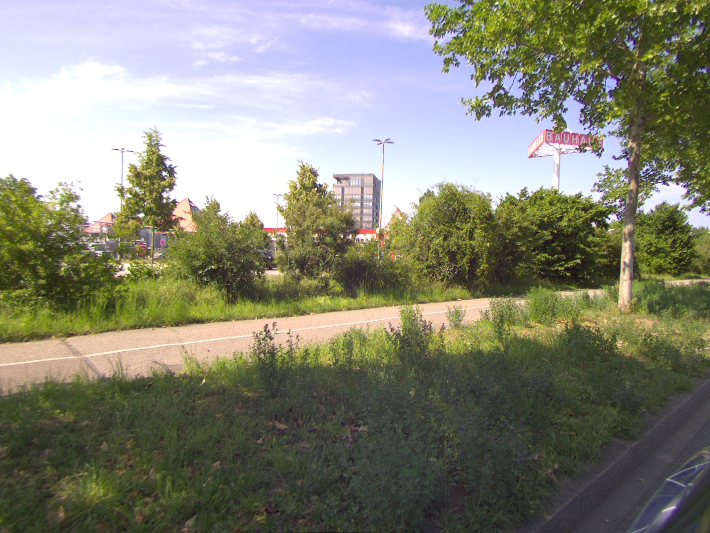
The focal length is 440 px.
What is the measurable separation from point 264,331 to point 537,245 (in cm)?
2013

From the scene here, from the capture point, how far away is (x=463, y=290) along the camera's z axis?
53.4ft

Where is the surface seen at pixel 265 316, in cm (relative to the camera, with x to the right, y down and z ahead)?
(-213, 114, 1030)

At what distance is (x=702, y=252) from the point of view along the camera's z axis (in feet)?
157

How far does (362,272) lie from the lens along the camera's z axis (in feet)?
49.4

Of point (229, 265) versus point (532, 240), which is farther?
point (532, 240)

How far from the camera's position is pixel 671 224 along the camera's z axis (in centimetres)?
4022

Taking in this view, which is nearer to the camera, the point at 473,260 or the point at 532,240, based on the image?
the point at 473,260

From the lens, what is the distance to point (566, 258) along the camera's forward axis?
23586mm

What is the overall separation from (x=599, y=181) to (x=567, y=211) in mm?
2679

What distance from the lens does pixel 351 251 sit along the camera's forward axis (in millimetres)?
15895

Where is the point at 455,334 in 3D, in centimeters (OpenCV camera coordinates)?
(181, 117, 809)

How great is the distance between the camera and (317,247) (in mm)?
13182

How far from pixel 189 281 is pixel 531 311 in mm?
8178

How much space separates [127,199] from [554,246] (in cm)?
2025

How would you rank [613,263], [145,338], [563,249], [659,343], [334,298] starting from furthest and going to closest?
[613,263] → [563,249] → [334,298] → [145,338] → [659,343]

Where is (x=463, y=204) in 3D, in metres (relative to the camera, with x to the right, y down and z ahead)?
(4.06, -2.23, 16.92)

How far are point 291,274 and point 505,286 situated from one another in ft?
37.1

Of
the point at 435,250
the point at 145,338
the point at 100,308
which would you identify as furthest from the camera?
the point at 435,250

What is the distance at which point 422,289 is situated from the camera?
1556 centimetres

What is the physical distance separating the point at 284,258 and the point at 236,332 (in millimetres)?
5717

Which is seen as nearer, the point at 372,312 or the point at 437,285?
the point at 372,312

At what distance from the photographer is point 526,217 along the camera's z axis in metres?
21.1
